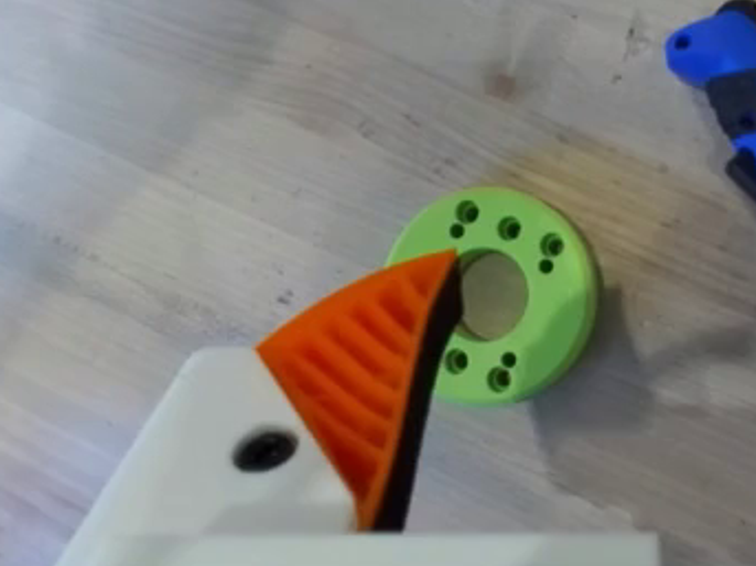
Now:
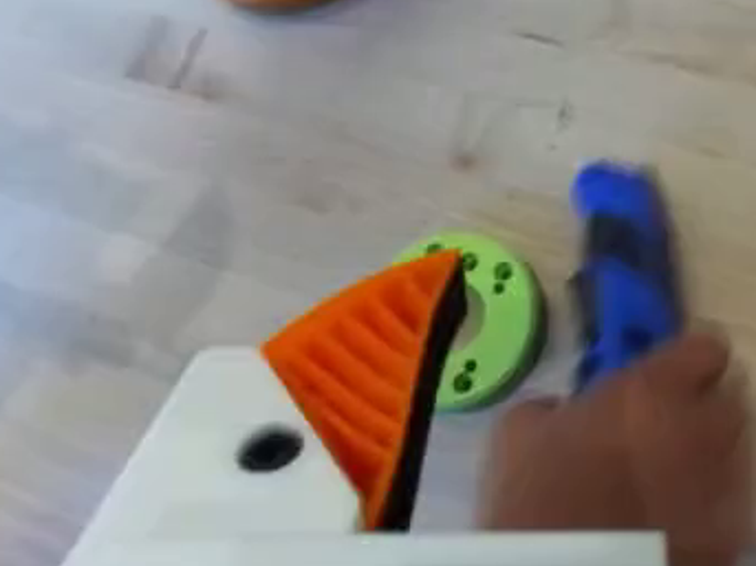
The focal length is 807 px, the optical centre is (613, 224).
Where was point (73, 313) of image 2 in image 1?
out of view
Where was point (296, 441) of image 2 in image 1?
on the gripper
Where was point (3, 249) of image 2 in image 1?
out of view
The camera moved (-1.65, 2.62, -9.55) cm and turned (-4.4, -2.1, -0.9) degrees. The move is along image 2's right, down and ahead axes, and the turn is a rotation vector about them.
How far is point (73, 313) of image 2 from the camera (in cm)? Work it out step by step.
Match in image 1: out of view, so can't triangulate
Depth by eye ≈ 38.0 cm
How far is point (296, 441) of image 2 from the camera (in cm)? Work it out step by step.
Match in image 1: it moves with the camera, so can't triangulate
Depth by eye ≈ 12.0 cm
